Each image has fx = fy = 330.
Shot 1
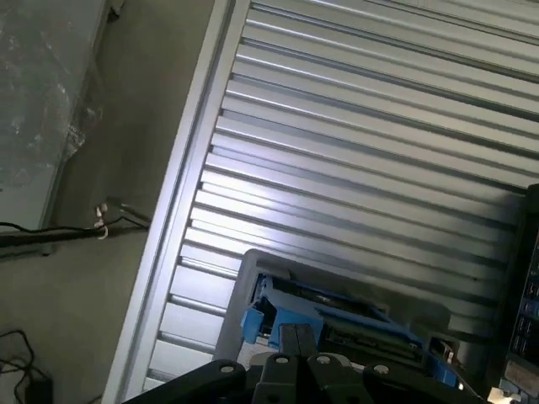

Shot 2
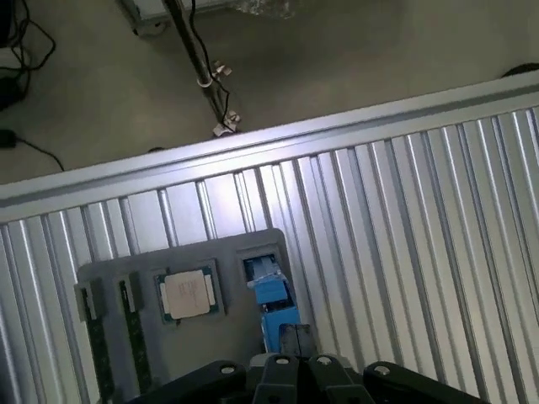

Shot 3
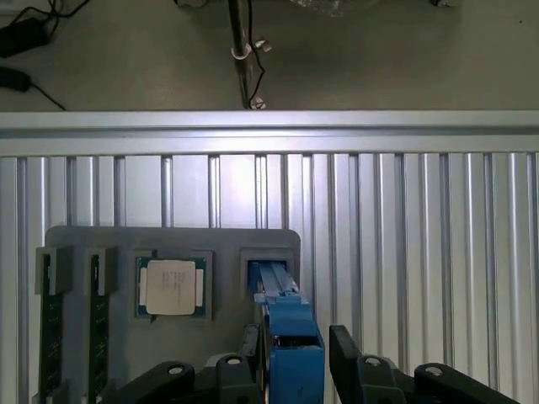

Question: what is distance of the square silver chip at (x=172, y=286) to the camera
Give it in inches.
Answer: 9.8

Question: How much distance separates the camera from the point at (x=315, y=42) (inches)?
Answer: 45.0

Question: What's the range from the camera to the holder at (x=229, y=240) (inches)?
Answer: 10.5

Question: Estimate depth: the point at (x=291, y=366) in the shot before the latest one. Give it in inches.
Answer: 4.1

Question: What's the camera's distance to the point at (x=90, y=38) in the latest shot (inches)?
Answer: 43.8

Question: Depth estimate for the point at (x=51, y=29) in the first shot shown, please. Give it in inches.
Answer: 41.0

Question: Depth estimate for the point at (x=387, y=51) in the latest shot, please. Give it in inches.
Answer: 45.6

